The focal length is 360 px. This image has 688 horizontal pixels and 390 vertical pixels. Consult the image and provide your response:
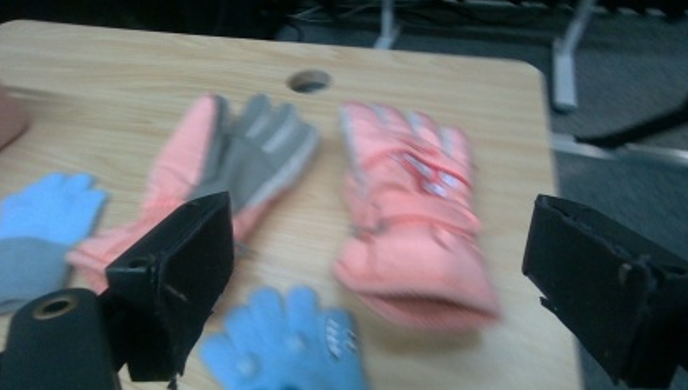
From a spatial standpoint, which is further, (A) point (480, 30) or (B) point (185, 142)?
(A) point (480, 30)

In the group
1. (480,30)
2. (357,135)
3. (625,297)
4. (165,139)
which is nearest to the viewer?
(625,297)

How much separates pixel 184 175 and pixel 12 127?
248 millimetres

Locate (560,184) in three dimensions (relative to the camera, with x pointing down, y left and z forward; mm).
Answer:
(-32, -647, 1079)

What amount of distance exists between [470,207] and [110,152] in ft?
1.102

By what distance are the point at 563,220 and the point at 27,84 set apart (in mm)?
590

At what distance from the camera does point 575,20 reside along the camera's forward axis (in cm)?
136.4

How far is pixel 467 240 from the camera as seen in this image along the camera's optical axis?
0.215 m

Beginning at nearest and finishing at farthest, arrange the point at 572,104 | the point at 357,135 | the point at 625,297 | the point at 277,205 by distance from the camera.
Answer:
the point at 625,297, the point at 357,135, the point at 277,205, the point at 572,104

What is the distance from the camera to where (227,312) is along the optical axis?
23.5cm

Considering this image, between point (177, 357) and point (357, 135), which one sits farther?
point (357, 135)

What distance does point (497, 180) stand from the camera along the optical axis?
299 mm

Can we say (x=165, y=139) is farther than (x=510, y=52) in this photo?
No

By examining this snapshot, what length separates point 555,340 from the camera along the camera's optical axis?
0.701 feet

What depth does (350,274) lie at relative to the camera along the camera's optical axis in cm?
21.2

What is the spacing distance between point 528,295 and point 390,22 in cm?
158.2

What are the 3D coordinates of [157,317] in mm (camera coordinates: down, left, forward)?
(22, 33, 63)

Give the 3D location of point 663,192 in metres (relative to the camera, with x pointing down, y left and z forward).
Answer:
(-0.007, -0.923, 1.041)

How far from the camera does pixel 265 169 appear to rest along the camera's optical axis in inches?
11.09

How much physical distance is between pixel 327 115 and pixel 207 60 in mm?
203

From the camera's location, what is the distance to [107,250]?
0.720ft

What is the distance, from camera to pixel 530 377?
201 millimetres

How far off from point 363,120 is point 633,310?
0.235m
